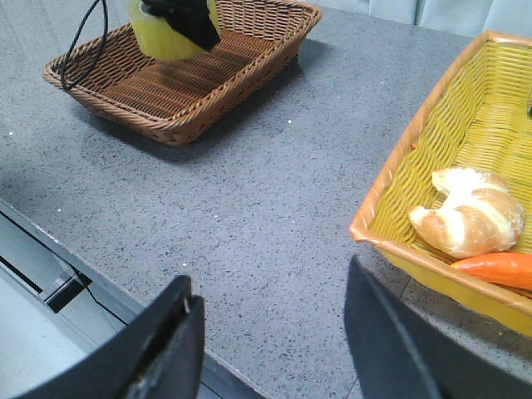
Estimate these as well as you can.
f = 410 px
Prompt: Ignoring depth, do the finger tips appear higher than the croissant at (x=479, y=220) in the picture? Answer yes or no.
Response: No.

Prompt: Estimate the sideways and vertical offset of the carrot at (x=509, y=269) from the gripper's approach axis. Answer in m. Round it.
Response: Aligning the claw with the carrot at (x=509, y=269) in the gripper's frame takes 0.18 metres to the right and 0.10 metres down.

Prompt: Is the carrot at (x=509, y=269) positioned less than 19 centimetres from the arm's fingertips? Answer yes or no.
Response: No

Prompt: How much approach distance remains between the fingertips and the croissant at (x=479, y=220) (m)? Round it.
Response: That'd be 0.20 metres.

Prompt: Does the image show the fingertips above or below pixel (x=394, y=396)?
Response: In the image, the fingertips are above pixel (x=394, y=396).

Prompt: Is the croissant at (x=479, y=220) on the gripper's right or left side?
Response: Looks like right.

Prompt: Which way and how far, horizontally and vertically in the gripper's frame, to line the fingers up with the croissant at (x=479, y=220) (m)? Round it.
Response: The gripper should go 0.17 metres to the right and 0.07 metres down.

